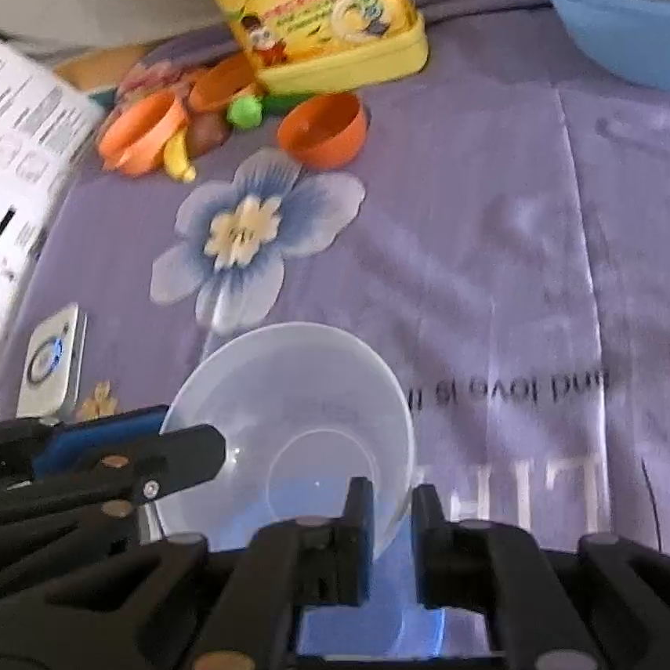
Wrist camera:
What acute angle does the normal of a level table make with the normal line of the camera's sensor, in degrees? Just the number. 40
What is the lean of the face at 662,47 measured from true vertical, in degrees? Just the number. 24
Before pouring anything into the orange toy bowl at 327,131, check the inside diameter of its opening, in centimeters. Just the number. 5.8
